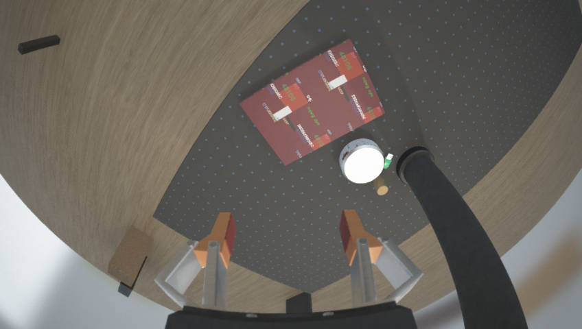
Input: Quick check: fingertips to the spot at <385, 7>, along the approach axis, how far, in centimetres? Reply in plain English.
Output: The forward offset of the spot at <385, 7> from the gripper's fingertips along the gripper's pointing direction is 25.7 cm.
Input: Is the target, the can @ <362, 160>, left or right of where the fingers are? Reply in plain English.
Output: Measured against the claw, the can @ <362, 160> lies right.
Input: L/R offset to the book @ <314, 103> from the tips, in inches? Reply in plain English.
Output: The arm's lateral step to align the jaws with the book @ <314, 103> is 1.9 in right.
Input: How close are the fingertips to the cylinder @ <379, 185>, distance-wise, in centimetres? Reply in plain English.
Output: The cylinder @ <379, 185> lies roughly 32.1 cm from the fingertips.
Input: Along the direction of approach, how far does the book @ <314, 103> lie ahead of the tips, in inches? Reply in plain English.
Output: The approach-axis offset between the TCP and the book @ <314, 103> is 9.6 in.
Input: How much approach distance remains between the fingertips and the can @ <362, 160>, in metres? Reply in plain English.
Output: The can @ <362, 160> lies ahead of the gripper tips, along the gripper axis, by 0.221 m.
